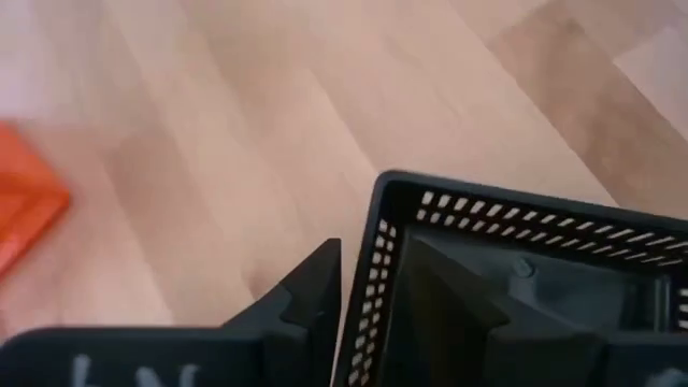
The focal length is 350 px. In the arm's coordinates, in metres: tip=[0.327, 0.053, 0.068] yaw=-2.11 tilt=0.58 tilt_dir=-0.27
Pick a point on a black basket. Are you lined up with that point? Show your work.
Black basket: pixel (613, 238)
Going straight down, the gripper lands at: (388, 258)
Error right in the picture ≈ 0.088 m
Error up in the picture ≈ 0.007 m
Picture right, in the arm's axes = (cos(yaw), sin(yaw)) = (cos(-2.11), sin(-2.11)) = (-0.513, -0.858)
Picture up, in the arm's axes = (-sin(yaw), cos(yaw)) = (0.858, -0.513)
Move = error right × picture right + error up × picture up = 0.088 × (-0.513, -0.858) + 0.007 × (0.858, -0.513) = (-0.039, -0.079) m
Target = tip + move = (0.327, 0.053) + (-0.039, -0.079) = (0.288, -0.026) m
Distance to move = √((-0.039)² + (-0.079)²) = 0.088 m
Lined up (within 0.02 m)? 0.088 ≥ 0.02, so no
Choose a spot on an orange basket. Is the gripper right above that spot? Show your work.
Orange basket: pixel (34, 195)
Going straight down, the gripper lands at: (388, 258)
Error right in the picture ≈ -0.186 m
Error up in the picture ≈ 0.033 m
Picture right, in the arm's axes = (cos(yaw), sin(yaw)) = (cos(-2.11), sin(-2.11)) = (-0.513, -0.858)
Picture up, in the arm's axes = (-sin(yaw), cos(yaw)) = (0.858, -0.513)
Move = error right × picture right + error up × picture up = -0.186 × (-0.513, -0.858) + 0.033 × (0.858, -0.513) = (0.124, 0.143) m
Target = tip + move = (0.327, 0.053) + (0.124, 0.143) = (0.451, 0.196) m
Distance to move = √(0.124² + 0.143²) = 0.189 m
Lined up (within 0.02 m)? 0.189 ≥ 0.02, so no
